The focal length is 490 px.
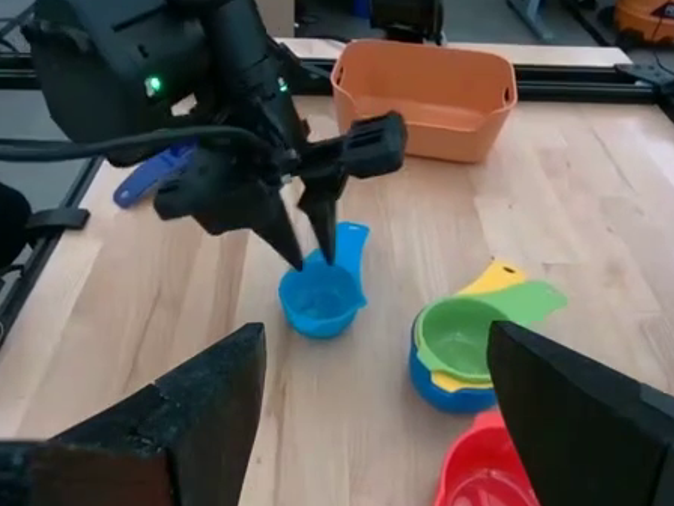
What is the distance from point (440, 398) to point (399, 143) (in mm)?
172

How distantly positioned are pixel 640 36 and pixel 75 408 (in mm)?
2977

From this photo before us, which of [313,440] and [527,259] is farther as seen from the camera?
[527,259]

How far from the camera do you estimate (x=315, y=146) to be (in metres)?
0.317

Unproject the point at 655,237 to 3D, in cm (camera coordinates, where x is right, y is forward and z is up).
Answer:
(32.0, 49.0, 1.6)

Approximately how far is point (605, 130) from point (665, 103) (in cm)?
10.3

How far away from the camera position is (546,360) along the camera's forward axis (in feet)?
0.274

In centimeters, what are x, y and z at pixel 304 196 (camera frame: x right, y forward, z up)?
(-2.2, 32.6, 3.8)

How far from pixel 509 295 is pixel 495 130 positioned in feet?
0.742

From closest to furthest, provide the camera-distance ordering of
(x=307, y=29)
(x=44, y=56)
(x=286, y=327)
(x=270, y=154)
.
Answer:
(x=44, y=56), (x=270, y=154), (x=286, y=327), (x=307, y=29)

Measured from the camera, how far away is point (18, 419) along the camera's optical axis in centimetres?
33.9

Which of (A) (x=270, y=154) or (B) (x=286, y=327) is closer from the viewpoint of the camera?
(A) (x=270, y=154)

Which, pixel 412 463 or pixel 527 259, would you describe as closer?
pixel 412 463

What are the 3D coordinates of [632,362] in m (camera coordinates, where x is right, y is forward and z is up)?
(0.237, 0.390, -0.087)

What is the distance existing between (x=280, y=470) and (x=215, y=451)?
27.6 cm

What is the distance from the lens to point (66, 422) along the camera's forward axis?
13.37 inches

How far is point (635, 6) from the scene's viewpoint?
2383 mm

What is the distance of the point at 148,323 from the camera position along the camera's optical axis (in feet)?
1.312

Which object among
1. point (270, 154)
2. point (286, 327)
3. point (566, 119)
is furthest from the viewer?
point (566, 119)

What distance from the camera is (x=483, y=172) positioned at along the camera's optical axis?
55.6cm

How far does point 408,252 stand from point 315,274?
10.6cm

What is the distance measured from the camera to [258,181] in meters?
0.256

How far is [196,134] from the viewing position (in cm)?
23.5
